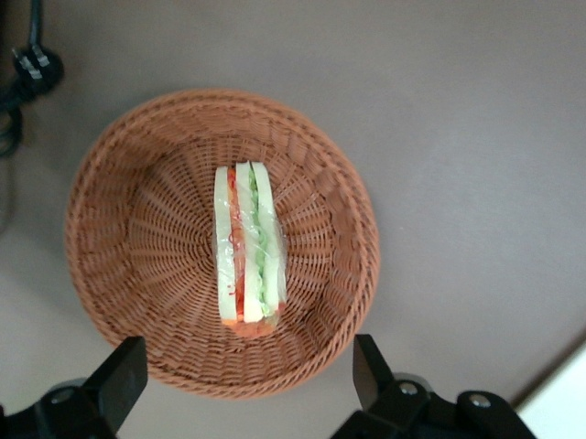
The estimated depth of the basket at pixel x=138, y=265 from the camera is 37.5 cm.
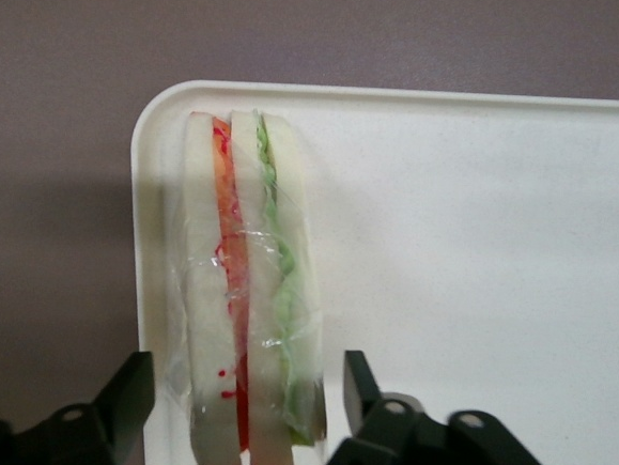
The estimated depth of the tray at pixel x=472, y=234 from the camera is 21.9 cm.
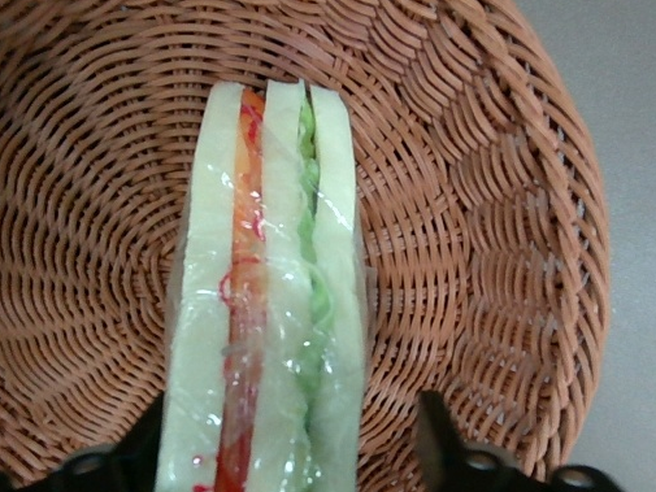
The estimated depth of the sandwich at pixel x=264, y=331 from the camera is 12.2 cm.
